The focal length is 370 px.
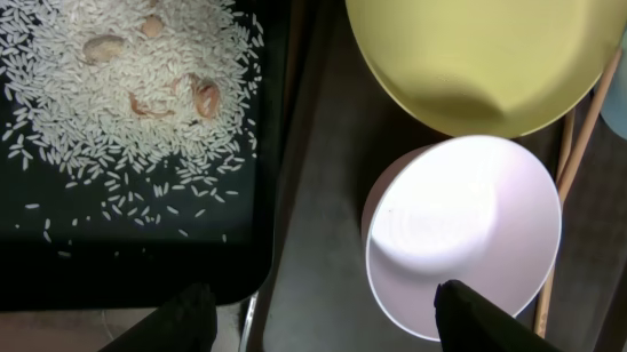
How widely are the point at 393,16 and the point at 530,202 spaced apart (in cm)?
14.1

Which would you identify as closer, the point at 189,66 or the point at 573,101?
the point at 189,66

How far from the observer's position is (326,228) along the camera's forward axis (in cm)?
23.5

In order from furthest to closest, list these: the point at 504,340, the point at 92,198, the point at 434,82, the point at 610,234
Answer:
the point at 610,234 → the point at 434,82 → the point at 92,198 → the point at 504,340

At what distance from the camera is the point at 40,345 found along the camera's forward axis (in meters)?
0.220

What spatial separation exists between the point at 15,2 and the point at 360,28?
6.77 inches

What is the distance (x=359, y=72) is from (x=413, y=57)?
0.114 ft

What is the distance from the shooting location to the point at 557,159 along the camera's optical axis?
0.258m

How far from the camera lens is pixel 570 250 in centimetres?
27.6

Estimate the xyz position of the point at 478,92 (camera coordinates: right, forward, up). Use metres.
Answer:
(0.106, 0.235, 0.054)

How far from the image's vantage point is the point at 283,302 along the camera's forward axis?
0.240 m

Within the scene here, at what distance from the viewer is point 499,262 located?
247 mm

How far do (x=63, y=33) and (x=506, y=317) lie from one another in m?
0.221

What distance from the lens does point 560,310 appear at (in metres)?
0.286

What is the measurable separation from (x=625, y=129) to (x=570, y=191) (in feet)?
0.175

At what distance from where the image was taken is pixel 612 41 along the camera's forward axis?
0.224 meters

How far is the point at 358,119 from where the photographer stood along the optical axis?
0.740 ft

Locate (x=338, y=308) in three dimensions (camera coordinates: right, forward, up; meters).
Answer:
(0.017, 0.249, -0.088)

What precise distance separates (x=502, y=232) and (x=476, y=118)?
8.0cm

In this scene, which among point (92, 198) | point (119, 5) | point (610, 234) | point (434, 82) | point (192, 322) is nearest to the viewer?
point (192, 322)

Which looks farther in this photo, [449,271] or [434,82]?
[449,271]

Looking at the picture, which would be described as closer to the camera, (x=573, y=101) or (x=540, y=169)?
(x=540, y=169)

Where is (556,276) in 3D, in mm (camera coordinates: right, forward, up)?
(186, 279, -77)
